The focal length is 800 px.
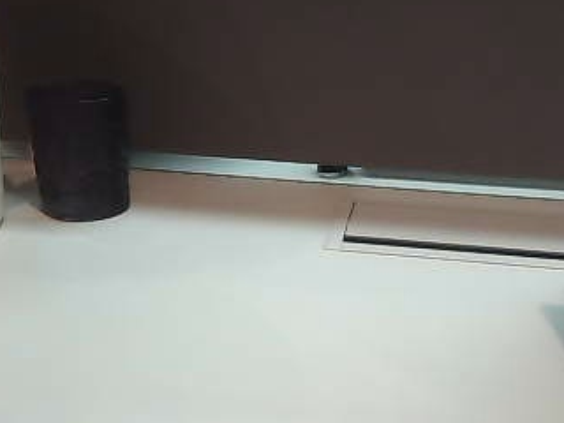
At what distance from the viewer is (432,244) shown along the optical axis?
2.054 feet

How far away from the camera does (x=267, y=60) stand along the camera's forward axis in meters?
0.720

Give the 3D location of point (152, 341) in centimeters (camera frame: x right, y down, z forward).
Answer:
(-7.9, 7.9, 48.4)

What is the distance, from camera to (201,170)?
78.0cm

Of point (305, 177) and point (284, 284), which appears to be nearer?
point (284, 284)

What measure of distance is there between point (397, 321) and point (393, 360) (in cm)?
4.9

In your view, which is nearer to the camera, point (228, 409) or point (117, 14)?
point (228, 409)

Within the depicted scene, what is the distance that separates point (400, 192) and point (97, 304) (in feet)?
1.048

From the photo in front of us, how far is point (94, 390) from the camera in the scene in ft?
1.428

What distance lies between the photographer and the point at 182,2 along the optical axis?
71.5 cm

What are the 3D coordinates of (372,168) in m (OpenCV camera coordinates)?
(0.084, -0.040, 0.740)

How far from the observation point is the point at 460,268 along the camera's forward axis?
58.5 cm

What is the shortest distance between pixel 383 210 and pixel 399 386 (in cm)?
27.5

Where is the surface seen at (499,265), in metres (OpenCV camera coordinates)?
(0.162, 0.040, 0.588)

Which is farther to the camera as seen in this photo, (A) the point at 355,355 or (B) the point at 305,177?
(B) the point at 305,177

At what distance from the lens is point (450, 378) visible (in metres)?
0.445

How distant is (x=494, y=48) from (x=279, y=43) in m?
0.183

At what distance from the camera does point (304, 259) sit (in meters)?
0.598

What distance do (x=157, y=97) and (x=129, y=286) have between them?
0.833ft

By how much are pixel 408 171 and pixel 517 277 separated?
0.195m

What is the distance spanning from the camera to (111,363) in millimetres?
459
